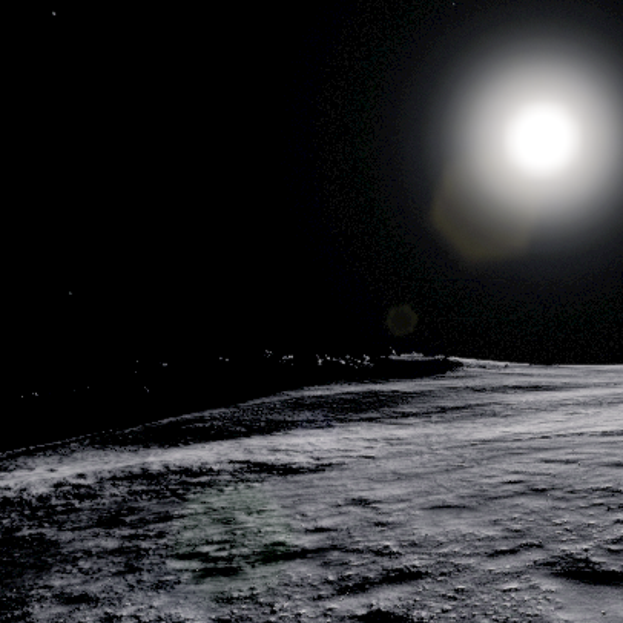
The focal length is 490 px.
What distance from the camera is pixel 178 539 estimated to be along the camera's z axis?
10.7 metres

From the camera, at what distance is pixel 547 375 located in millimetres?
65134

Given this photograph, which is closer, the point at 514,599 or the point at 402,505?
the point at 514,599

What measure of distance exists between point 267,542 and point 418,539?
314 centimetres

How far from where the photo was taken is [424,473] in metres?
12.6

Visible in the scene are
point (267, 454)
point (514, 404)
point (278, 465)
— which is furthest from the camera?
point (514, 404)

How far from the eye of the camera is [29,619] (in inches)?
302

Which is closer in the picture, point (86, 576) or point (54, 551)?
point (86, 576)

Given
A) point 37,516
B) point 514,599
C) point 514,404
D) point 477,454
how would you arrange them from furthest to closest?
point 514,404
point 37,516
point 477,454
point 514,599

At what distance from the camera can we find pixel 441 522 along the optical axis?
25.1ft

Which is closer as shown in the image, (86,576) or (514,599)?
(514,599)

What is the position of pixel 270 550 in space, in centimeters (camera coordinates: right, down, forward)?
(-70, 427, 832)

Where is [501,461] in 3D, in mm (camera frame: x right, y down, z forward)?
(5120, 4115, 12343)

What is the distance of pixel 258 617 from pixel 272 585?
0.99 meters

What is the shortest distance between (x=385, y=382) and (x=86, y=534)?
5515cm

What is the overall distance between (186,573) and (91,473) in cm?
2008

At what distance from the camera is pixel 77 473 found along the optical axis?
26.2 meters

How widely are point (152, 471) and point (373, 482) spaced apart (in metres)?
14.9

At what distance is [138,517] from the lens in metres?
14.3

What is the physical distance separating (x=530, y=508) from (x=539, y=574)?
107 inches

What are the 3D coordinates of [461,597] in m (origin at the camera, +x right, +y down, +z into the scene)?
(1.62, 3.14, 4.84)

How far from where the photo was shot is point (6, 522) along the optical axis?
1786cm

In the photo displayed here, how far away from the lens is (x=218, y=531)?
10566mm
